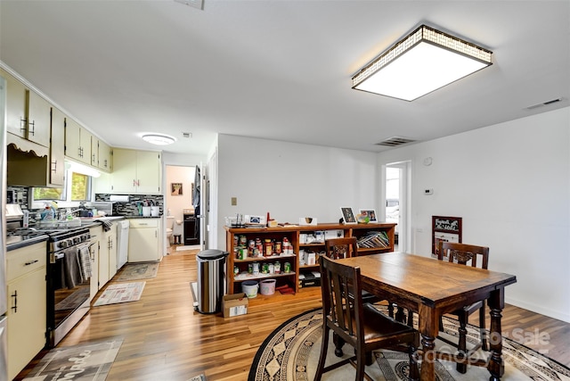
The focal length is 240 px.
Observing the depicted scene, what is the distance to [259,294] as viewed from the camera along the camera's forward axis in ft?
10.3

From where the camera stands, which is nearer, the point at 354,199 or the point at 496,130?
the point at 496,130

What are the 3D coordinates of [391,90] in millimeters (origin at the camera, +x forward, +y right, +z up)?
(2004, 904, 848)

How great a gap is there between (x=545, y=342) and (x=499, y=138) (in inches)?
90.2

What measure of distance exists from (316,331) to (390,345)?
963 mm

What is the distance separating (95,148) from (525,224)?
6.03 metres

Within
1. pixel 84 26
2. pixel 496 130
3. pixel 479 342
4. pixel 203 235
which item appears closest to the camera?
pixel 84 26

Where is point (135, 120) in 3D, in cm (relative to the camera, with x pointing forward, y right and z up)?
(301, -191, 90)

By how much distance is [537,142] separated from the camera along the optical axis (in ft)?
9.05

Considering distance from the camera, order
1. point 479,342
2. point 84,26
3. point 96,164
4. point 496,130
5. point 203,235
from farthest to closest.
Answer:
point 203,235
point 96,164
point 496,130
point 479,342
point 84,26

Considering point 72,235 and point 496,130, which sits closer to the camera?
point 72,235

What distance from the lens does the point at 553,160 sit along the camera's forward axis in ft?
8.64

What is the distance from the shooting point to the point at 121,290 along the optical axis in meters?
3.26

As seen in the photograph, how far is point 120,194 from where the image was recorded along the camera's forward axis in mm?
4750

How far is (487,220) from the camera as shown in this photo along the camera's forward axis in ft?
10.4

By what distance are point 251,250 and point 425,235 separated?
2.92m

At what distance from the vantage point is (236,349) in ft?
6.67

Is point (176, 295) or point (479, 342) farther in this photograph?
point (176, 295)

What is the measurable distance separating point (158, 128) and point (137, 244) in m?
2.51

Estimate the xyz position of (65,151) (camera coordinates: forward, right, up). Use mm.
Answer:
(2773, -2582, 461)

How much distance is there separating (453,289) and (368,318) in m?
0.58

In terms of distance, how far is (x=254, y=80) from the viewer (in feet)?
6.62

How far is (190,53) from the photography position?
64.5 inches
